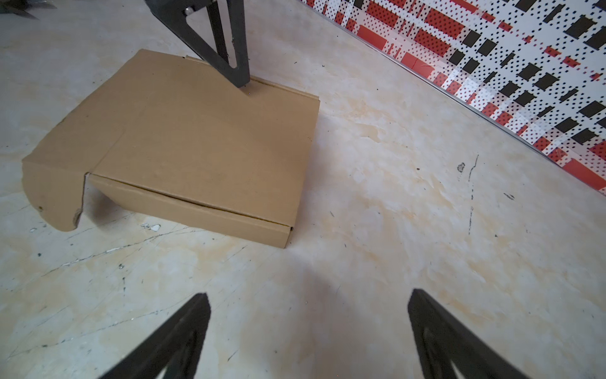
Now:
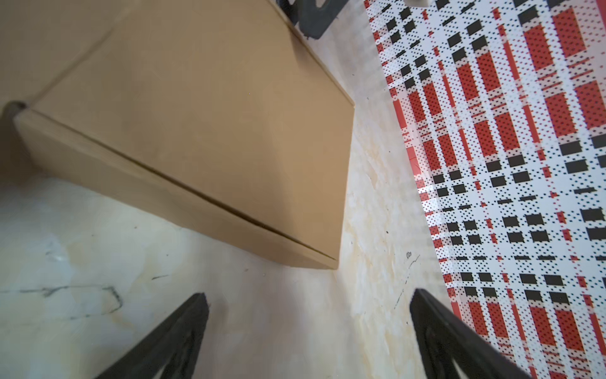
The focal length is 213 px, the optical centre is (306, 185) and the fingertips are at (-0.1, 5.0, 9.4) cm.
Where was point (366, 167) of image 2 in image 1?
[358, 130]
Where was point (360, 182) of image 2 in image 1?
[358, 150]
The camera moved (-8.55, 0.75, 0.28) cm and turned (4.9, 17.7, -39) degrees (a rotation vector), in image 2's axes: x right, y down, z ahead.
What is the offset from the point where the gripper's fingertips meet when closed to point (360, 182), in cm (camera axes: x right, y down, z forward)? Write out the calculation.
Same point in image 1: (358, 150)
Lens distortion: small
Corrected for the turn = (358, 150) rotated by (-4.9, -17.7, 39) degrees = (300, 186)
Disparity in x = 300 − 360 = -60 px
Pixels from centre = 300 − 306 = -6 px
Depth = (focal length × move right − pixels from centre × move ahead) ÷ disparity = (213 × (-8.55) − (-6) × 0.28) ÷ (-60) = (-1821.15 − (-1.68)) ÷ (-60) = -1819.47 ÷ (-60) = 30.3 cm
Right of the camera = (x − centre x) × depth ÷ focal length = (360 − 306) × 30.3 ÷ 213 = 7.7 cm
Down from the camera = (y − centre y) × depth ÷ focal length = (182 − 185) × 30.3 ÷ 213 = -0.4 cm
Offset = (right, down, depth) − fingertips = (7.7, -0.4, 30.3) − (-0.1, 5.0, 9.4) = (7.8, -5.4, 20.9) cm
Between the fingers? no
